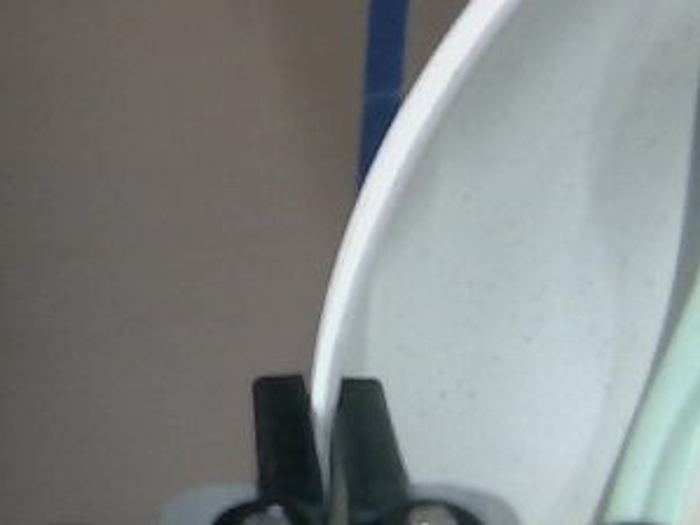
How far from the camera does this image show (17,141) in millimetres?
221

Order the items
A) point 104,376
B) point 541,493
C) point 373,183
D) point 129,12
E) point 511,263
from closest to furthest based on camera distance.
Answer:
1. point 373,183
2. point 511,263
3. point 541,493
4. point 129,12
5. point 104,376

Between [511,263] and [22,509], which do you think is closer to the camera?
[511,263]

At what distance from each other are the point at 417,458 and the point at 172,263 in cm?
9.2

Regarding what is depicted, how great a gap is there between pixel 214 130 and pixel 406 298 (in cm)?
9.1

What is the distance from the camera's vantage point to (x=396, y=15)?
24.4 centimetres

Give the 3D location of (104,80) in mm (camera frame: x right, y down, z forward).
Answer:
(-51, -38, 223)

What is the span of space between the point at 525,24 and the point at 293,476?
0.068 metres

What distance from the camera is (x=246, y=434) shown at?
27.5 centimetres

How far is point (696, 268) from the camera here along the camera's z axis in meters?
0.184

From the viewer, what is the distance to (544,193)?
0.544 ft

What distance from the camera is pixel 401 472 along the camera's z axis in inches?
5.14

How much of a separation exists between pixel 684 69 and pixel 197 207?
114 millimetres

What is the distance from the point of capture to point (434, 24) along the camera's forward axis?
0.815ft

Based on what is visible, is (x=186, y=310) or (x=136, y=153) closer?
(x=136, y=153)

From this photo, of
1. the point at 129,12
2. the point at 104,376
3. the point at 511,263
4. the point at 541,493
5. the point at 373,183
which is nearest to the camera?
the point at 373,183

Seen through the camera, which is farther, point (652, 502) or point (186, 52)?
point (186, 52)

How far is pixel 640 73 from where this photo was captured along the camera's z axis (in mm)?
165

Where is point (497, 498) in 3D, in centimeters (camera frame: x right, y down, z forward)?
(2.4, 3.8, 18.5)

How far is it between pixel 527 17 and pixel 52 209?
0.122 metres

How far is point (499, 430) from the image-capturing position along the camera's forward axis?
0.592 feet

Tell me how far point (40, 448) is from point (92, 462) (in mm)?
13

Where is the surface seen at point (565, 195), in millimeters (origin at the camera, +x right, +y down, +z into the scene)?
(32, -10, 168)
